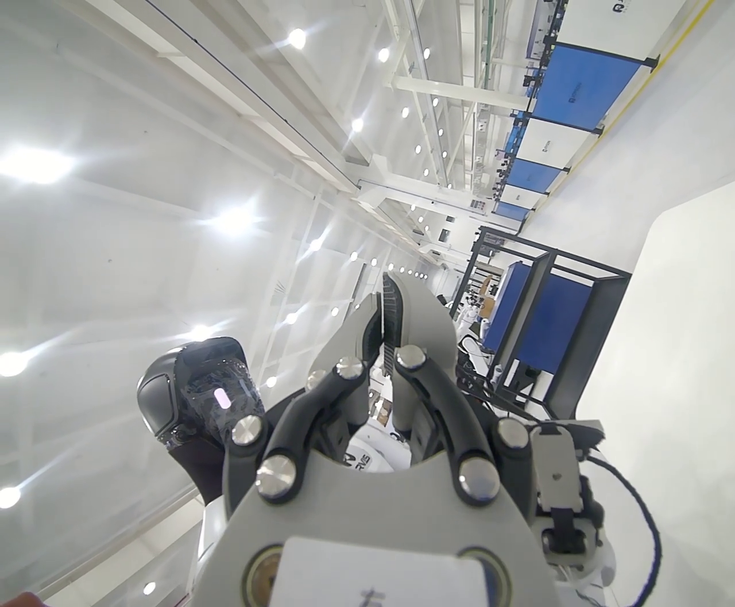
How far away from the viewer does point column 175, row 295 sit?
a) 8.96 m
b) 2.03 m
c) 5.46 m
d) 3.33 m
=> d
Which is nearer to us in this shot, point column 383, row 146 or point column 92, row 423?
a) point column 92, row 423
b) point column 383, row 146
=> a
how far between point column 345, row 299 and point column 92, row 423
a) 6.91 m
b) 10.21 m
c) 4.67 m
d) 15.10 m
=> c
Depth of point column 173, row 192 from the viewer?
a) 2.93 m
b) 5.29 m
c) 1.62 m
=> a
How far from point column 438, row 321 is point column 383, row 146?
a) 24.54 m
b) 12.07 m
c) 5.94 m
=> c
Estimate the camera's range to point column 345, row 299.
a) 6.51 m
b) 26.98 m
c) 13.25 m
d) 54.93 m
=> a
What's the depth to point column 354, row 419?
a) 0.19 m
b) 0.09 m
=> b
